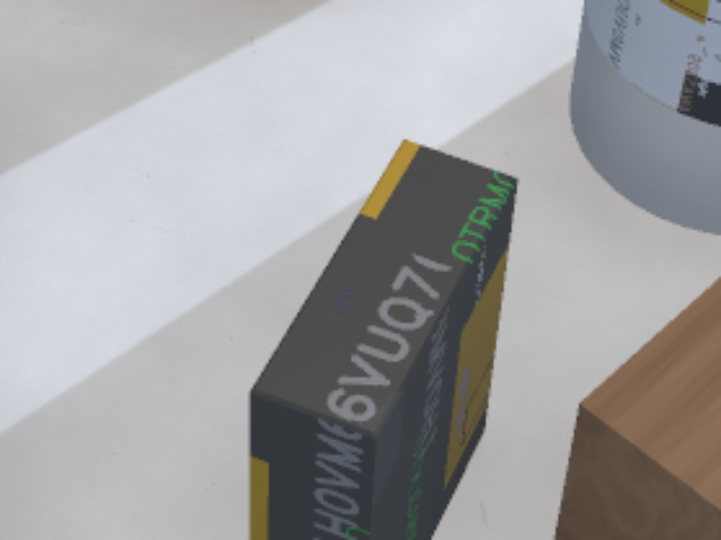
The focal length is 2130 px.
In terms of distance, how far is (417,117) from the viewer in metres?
0.58

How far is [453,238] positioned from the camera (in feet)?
1.42

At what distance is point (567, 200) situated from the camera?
562 millimetres

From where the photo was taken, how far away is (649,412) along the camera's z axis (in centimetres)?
44.3

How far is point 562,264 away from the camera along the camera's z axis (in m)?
0.55

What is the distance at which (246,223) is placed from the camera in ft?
1.82

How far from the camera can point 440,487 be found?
48.2cm
